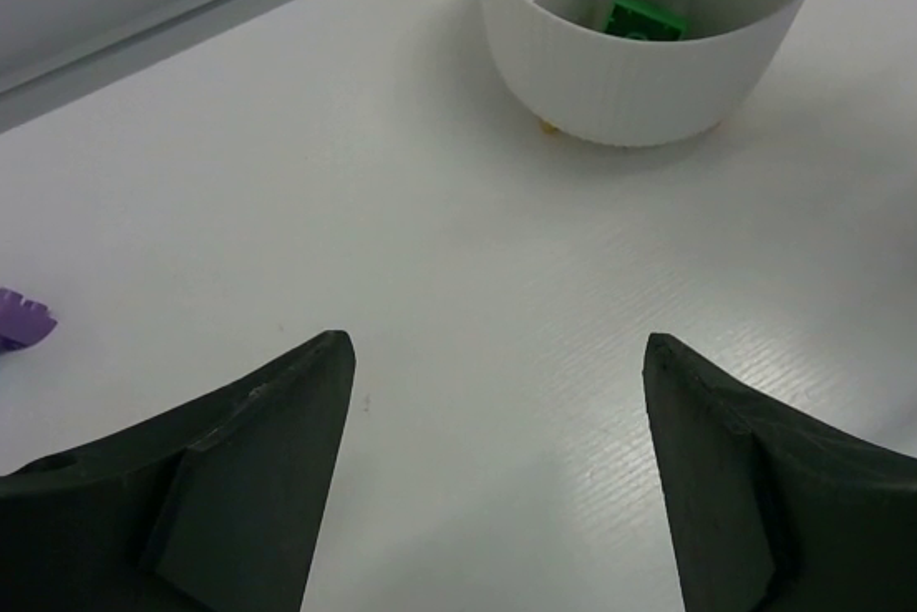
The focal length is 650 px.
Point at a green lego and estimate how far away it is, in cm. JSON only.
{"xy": [635, 19], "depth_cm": 26.1}
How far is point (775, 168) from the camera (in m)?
0.328
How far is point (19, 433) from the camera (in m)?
0.285
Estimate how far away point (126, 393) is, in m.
0.291
